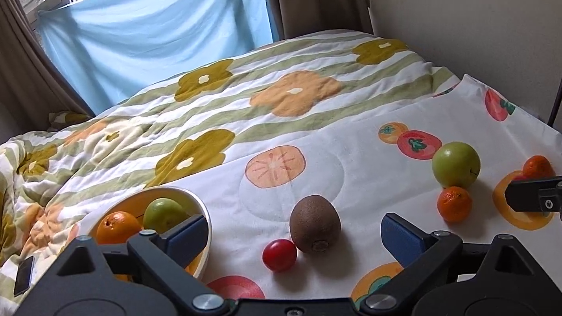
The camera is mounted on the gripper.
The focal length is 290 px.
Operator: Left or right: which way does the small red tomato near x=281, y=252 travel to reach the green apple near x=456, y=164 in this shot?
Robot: right
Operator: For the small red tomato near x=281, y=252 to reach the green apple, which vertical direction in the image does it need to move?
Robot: up
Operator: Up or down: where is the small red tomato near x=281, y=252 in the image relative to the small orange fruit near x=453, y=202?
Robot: down
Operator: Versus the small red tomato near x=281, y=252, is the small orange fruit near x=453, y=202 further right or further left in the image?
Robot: right
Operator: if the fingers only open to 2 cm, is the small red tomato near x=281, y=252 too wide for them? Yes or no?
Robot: yes
